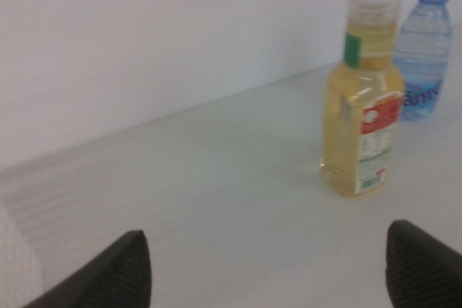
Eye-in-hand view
Q: Tell me the sideways distance I'd have to cover to line up with the yellow bottle. Answer in a sentence.
A: With respect to the gripper tips, the lateral displacement of the yellow bottle is 84 mm right.
Q: how much further forward from the gripper tips to the yellow bottle
Answer in a sentence.
A: Along where the gripper points, the separation between its tips and the yellow bottle is 220 mm.
